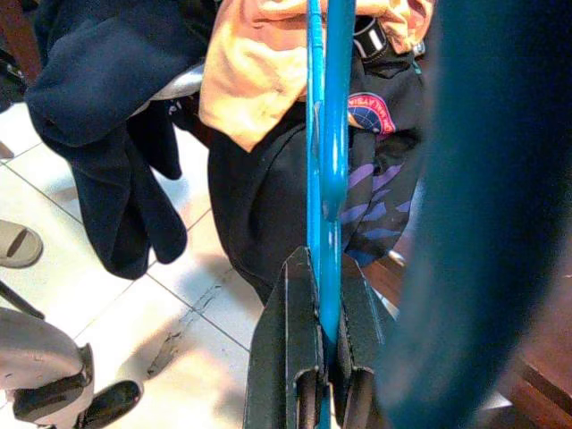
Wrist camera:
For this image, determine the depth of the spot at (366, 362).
~6.4cm
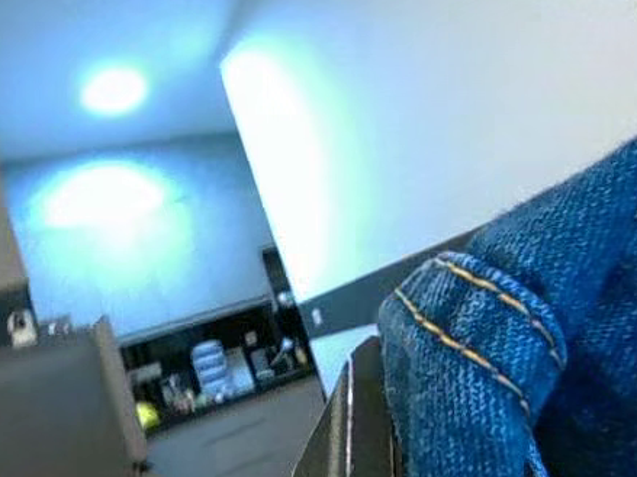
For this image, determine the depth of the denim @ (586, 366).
~7.5cm
